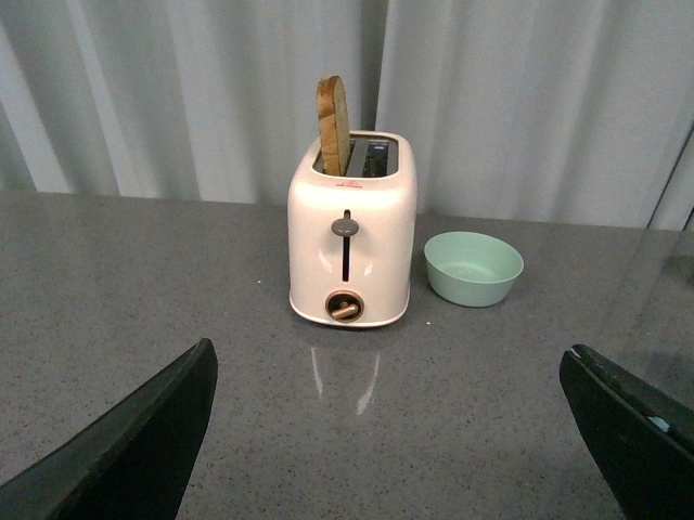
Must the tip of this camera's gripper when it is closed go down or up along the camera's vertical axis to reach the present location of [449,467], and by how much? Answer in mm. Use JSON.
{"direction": "down", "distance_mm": 137}

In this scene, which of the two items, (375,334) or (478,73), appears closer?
(375,334)

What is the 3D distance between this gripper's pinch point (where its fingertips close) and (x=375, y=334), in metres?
0.376

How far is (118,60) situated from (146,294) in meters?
0.377

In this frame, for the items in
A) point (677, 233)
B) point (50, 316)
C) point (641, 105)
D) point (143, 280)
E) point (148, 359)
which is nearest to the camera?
point (148, 359)

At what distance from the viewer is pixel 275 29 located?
0.614m

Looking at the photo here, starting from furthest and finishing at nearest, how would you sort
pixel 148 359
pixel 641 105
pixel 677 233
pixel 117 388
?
pixel 677 233
pixel 641 105
pixel 148 359
pixel 117 388

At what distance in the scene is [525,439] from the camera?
1.186 ft

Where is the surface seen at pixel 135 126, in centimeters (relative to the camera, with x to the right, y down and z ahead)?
(-34.6, -23.0, 70.4)

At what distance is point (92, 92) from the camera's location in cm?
66.3

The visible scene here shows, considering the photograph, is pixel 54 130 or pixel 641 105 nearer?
pixel 641 105

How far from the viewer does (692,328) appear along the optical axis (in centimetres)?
49.2

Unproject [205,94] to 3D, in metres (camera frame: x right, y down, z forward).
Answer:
(-0.216, -0.263, 0.659)

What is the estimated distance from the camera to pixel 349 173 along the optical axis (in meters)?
0.444

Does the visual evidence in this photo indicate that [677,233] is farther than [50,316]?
Yes

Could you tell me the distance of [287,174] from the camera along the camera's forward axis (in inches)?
28.82

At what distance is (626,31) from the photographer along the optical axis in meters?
0.569

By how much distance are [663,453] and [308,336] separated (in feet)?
1.341

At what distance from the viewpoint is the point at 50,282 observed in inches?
21.75

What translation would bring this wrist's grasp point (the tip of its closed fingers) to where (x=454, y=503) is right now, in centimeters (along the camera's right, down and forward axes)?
(7.0, 15.2, 21.2)

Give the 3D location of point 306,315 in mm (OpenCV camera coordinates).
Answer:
(-43, 53, 463)

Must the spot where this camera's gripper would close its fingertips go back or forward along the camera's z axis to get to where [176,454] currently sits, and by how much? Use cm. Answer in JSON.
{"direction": "back", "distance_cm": 2.0}

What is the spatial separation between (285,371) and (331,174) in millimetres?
204

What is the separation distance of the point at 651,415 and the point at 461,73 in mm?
637

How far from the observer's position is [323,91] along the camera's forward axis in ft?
1.390

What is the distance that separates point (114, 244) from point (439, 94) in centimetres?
53.3

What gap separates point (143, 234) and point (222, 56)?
0.292 meters
